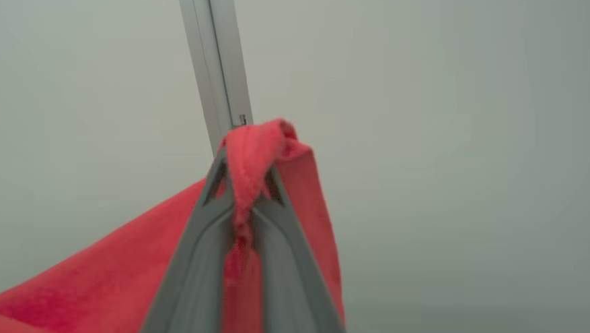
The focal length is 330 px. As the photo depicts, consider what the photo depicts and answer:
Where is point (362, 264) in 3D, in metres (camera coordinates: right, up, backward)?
(0.106, -0.156, -0.563)

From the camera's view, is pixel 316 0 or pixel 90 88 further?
pixel 90 88

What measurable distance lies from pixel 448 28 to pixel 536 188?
25.7 centimetres

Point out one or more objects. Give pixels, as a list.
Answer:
- garment (87,296)

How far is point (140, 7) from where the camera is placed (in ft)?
1.26

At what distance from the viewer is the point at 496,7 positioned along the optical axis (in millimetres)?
383

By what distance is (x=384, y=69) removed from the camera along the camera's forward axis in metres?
0.42

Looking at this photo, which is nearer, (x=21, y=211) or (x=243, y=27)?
(x=243, y=27)

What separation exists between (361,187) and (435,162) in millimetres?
103

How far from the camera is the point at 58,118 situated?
1.494ft

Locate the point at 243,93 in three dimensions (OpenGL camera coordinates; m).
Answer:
(-0.071, 0.100, -0.437)

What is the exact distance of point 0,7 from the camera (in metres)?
0.38

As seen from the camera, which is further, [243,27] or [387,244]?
[387,244]

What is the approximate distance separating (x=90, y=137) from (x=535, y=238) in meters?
0.68

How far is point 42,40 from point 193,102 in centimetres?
23.6

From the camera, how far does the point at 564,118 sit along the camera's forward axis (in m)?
0.44

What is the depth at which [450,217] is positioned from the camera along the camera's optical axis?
515 millimetres

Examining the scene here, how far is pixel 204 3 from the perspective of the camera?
38.7 cm
